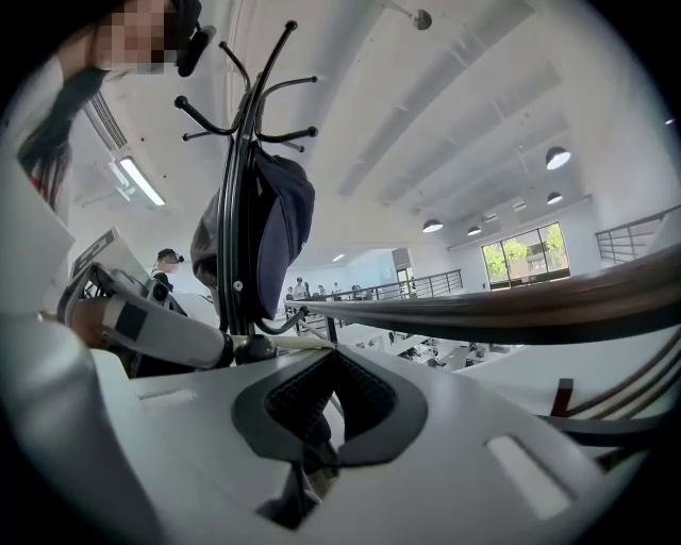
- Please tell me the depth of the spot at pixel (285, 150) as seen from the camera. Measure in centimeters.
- about 245.7 centimeters
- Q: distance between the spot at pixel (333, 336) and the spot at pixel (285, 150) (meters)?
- about 3.140 meters
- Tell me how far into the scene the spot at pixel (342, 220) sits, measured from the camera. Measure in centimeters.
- about 445.8 centimeters
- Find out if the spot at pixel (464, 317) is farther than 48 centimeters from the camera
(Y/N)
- N
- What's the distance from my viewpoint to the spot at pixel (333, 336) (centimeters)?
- about 87.4 centimeters
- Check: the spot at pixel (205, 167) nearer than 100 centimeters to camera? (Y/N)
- N
